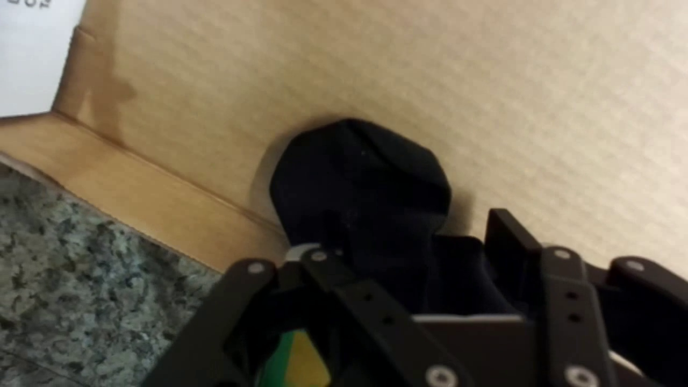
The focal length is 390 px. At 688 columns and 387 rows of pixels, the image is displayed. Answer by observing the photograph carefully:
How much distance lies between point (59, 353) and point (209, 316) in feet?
0.61

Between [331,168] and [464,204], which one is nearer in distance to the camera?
[331,168]

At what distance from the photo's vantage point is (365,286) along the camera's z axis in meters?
0.10

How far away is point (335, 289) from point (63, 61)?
0.475ft

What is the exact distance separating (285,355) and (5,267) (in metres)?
0.17

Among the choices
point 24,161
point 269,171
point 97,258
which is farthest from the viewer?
point 97,258

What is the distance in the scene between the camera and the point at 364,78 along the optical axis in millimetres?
161

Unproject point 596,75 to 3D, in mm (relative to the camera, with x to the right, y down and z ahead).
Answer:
(100, -48, 158)

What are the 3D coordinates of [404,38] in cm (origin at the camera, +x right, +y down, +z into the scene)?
(2.3, -6.2, 15.6)

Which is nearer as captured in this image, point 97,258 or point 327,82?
point 327,82

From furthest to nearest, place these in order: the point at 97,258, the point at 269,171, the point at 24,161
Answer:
the point at 97,258 → the point at 269,171 → the point at 24,161

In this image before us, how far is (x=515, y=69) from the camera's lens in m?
0.16

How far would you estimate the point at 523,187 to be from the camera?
17.4 centimetres

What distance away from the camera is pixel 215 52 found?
160mm

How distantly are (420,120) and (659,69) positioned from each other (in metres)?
0.10

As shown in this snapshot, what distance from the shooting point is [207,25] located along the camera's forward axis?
0.16 meters

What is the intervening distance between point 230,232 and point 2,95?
9.4cm

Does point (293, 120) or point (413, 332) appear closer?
point (413, 332)

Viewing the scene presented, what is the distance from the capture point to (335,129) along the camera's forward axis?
15.6 centimetres

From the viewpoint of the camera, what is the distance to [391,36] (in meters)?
0.16

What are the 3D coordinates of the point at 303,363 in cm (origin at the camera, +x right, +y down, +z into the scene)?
(-1.4, 5.7, 13.2)

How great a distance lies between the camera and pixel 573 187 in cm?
17.4

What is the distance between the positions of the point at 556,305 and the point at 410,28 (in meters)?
0.11
